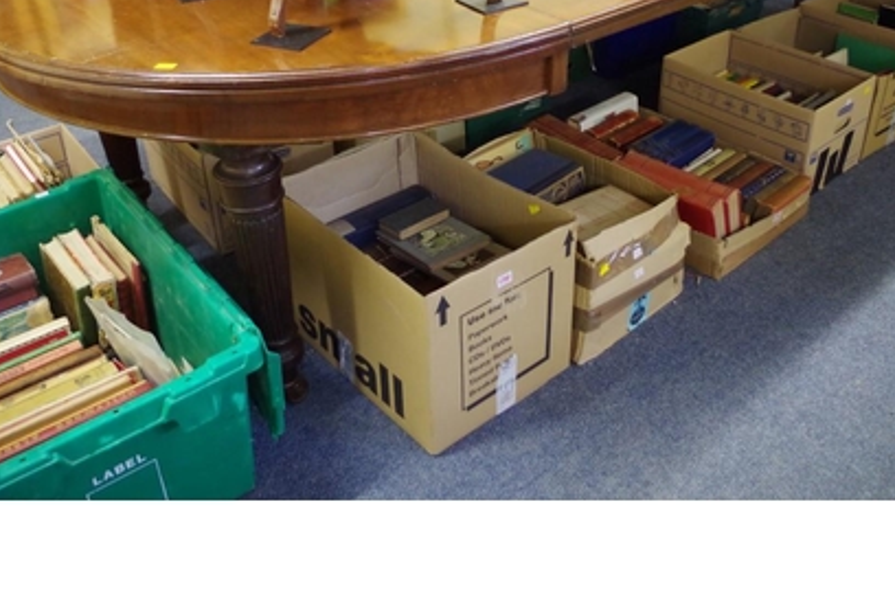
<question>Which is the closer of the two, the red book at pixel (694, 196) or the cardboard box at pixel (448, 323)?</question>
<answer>In the comparison between the red book at pixel (694, 196) and the cardboard box at pixel (448, 323), the closer to the camera is the cardboard box.</answer>
